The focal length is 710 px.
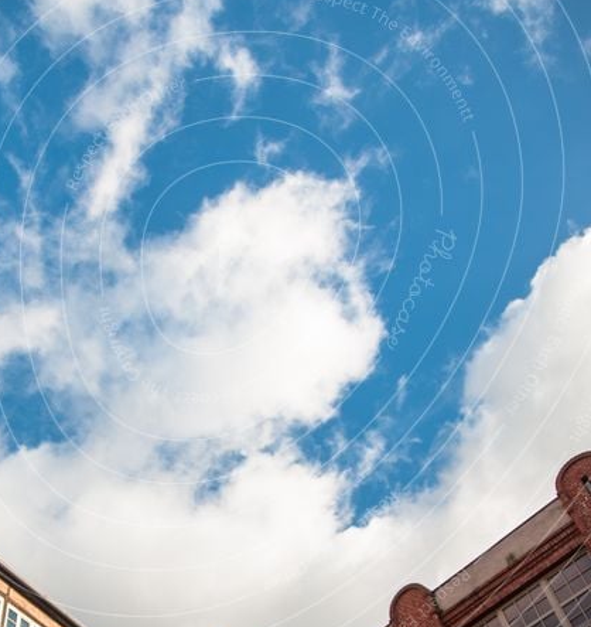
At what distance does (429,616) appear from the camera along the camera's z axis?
19.4 metres

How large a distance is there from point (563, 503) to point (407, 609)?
17.4ft

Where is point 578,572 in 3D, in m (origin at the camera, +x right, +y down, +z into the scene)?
(6.35, 5.85, 17.05)

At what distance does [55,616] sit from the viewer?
75.6 feet

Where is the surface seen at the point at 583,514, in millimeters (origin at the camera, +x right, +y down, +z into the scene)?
(6483, 4558, 17116)

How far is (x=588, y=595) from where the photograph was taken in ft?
54.3

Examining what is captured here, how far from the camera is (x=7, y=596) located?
21.3m

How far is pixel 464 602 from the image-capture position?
1892 centimetres

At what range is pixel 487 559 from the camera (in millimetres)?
18943

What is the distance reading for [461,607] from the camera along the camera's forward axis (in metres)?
18.9

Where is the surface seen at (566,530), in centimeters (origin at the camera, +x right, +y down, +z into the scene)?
(622, 502, 1745)

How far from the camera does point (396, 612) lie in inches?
793

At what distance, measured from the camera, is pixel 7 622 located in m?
20.8
